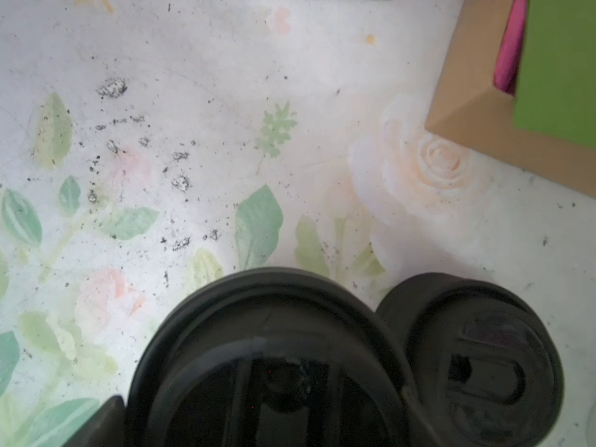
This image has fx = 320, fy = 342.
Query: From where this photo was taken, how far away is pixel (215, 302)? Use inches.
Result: 3.6 inches
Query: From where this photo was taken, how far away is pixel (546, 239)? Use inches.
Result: 9.3 inches
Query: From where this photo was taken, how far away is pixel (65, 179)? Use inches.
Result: 7.3 inches
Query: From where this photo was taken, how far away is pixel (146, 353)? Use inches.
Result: 3.4 inches
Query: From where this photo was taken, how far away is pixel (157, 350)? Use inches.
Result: 3.4 inches
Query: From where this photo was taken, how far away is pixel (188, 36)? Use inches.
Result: 7.9 inches
